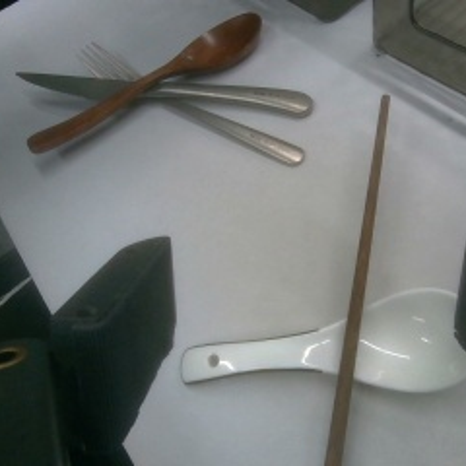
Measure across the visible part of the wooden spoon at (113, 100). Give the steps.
Real size ≈ 17.7 cm
Endpoints: (27, 144), (258, 28)
Size in the image = √((258 − 27)² + (144 − 28)²) = 258 px
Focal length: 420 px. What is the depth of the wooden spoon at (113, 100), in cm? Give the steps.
Distance from the camera = focal length × real size ÷ size in the image = 420 × 17.7 ÷ 258 = 28.8 cm
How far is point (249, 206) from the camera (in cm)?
24.4
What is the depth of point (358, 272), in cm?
20.8
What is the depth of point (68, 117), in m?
0.312
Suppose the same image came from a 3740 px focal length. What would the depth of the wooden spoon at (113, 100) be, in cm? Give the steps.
Distance from the camera = focal length × real size ÷ size in the image = 3740 × 17.7 ÷ 258 = 256.6 cm
